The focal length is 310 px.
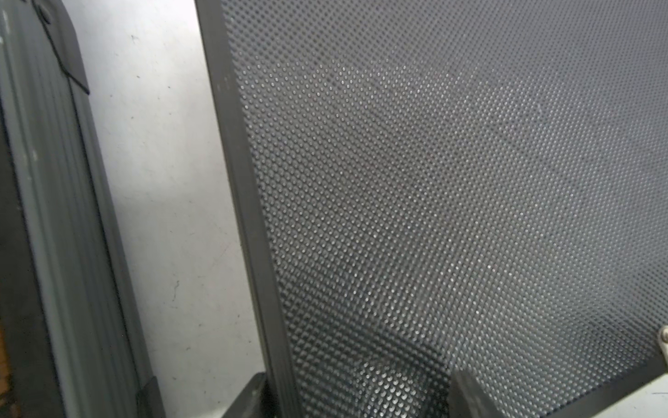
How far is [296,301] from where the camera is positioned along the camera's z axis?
0.086 metres

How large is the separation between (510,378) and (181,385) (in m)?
0.136

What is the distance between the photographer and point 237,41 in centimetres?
9.0

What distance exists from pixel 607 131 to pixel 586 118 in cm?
1.0

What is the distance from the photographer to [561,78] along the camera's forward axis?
115 millimetres

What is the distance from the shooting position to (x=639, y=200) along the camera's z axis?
0.370 ft

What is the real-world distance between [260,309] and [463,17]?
4.49 inches

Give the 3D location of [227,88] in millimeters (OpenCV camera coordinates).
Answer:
(-29, -31, 88)

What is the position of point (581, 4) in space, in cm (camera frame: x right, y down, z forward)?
(10.3, -8.0, 12.3)

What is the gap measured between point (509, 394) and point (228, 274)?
12.5cm

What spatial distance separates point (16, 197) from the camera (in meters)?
0.091

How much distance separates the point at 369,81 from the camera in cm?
9.8

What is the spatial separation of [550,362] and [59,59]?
0.683ft

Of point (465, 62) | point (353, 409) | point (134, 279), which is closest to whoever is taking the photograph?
point (353, 409)

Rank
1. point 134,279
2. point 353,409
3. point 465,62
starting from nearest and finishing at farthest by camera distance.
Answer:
point 353,409, point 465,62, point 134,279

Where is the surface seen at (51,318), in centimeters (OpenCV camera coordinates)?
(-7.5, 2.7, 8.7)

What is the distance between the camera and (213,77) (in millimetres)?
88

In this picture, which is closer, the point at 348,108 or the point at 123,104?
the point at 348,108

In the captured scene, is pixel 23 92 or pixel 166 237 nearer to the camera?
pixel 23 92

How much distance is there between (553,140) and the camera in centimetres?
10.9

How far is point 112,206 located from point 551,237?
17.9cm

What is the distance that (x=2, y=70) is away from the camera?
0.096 meters

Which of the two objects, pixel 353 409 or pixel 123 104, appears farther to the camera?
pixel 123 104
